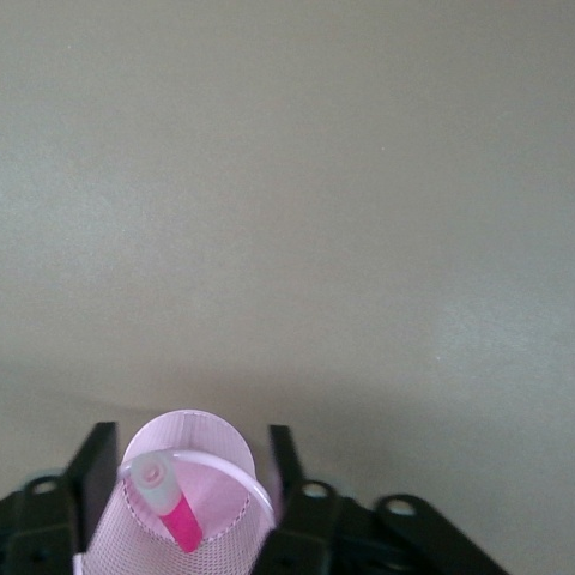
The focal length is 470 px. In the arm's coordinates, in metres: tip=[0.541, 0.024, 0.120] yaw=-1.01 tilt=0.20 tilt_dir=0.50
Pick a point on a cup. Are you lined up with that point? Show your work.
Cup: pixel (223, 461)
Going straight down, the gripper lands at: (194, 451)
Gap right in the picture: about 0.012 m
Gap up in the picture: about -0.004 m
Picture right, in the arm's axes = (cos(yaw), sin(yaw)) = (cos(-1.01), sin(-1.01)) = (0.532, -0.847)
Picture up, in the arm's axes = (-sin(yaw), cos(yaw)) = (0.847, 0.532)
Move = gap right * picture right + gap up * picture up = 0.012 * (0.532, -0.847) + (-0.004) * (0.847, 0.532) = (0.003, -0.012) m
Goal = tip + move = (0.541, 0.024) + (0.003, -0.012) = (0.544, 0.012) m
Length of the move = sqrt(0.003^2 + (-0.012)^2) = 0.012 m
Lined up (within 0.02 m)? 0.012 < 0.02, so yes
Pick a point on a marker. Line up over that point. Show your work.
Marker: pixel (175, 515)
Going straight down, the gripper lands at: (194, 451)
Gap right in the picture: about -0.010 m
Gap up in the picture: about -0.033 m
Picture right, in the arm's axes = (cos(yaw), sin(yaw)) = (cos(-1.01), sin(-1.01)) = (0.532, -0.847)
Picture up, in the arm's axes = (-sin(yaw), cos(yaw)) = (0.847, 0.532)
Move = gap right * picture right + gap up * picture up = -0.010 * (0.532, -0.847) + (-0.033) * (0.847, 0.532) = (-0.033, -0.009) m
Goal = tip + move = (0.541, 0.024) + (-0.033, -0.009) = (0.508, 0.015) m
Length of the move = sqrt((-0.033)^2 + (-0.009)^2) = 0.034 m
Lined up to begin with (within 0.02 m)? 0.034 >= 0.02, so no
